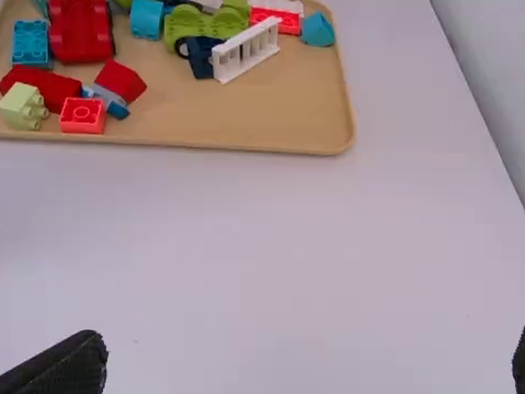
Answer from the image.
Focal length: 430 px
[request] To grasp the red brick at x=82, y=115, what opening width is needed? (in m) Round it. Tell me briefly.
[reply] The true width of the red brick at x=82, y=115 is 0.04m.
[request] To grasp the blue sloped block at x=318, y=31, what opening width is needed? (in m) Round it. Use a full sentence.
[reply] The true width of the blue sloped block at x=318, y=31 is 0.04m.
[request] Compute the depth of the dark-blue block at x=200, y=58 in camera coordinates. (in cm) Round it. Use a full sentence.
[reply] Looking through the camera, the dark-blue block at x=200, y=58 is about 45cm away.
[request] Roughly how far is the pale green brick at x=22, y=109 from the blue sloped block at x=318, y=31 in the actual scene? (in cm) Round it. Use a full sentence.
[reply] A straight line from the pale green brick at x=22, y=109 to the blue sloped block at x=318, y=31 would be 33cm long.
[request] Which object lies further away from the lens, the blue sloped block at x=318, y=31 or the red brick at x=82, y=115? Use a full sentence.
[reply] From the camera's viewpoint, the farther of the blue sloped block at x=318, y=31 and the red brick at x=82, y=115 is the blue sloped block.
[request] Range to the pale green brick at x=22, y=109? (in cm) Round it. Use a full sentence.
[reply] The pale green brick at x=22, y=109 is at a depth of 37cm.
